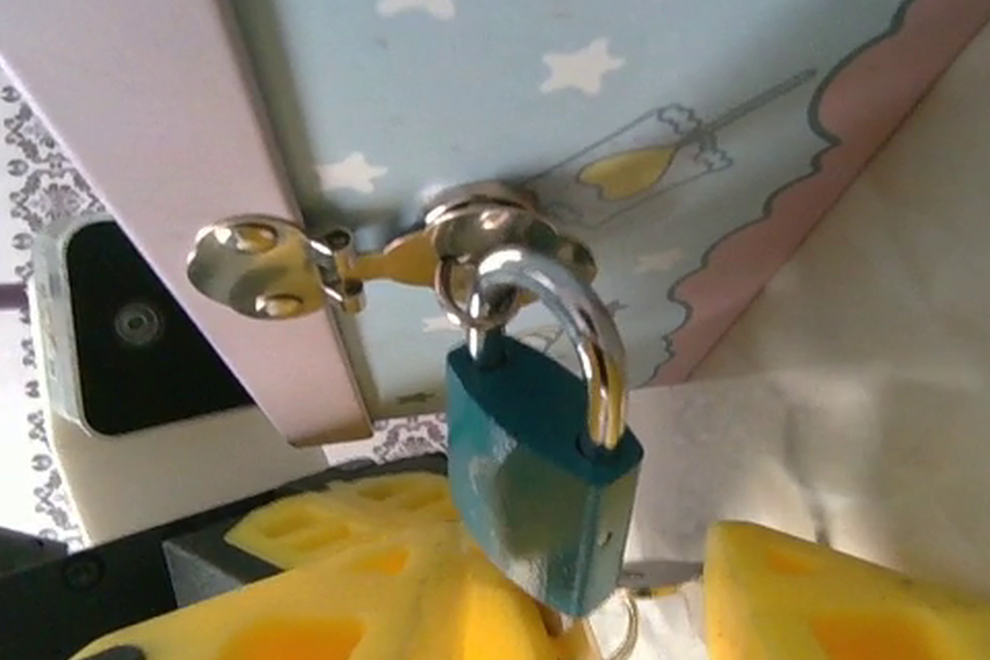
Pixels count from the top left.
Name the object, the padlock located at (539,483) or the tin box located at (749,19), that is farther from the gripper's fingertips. the tin box
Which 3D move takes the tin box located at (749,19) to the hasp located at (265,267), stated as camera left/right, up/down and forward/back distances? left 1.7 in, down 0.7 in, forward 0.6 in
